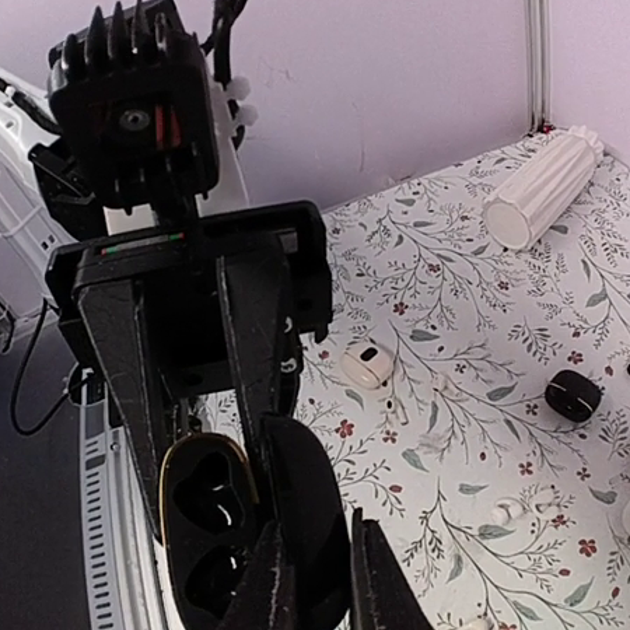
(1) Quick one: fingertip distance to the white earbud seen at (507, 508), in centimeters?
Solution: 33.1 cm, roughly.
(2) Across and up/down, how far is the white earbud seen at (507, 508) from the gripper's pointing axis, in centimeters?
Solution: The gripper should go 15.9 cm right and 22.7 cm down.
